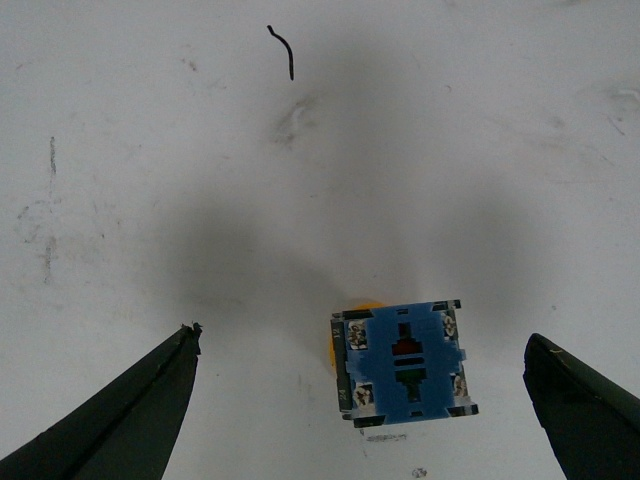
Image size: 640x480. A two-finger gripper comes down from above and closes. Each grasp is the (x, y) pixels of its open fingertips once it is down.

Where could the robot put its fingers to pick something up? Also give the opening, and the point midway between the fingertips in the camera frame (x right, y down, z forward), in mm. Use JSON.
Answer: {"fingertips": [[299, 366], [467, 346]], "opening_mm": 56, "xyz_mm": [21, 37, 131]}

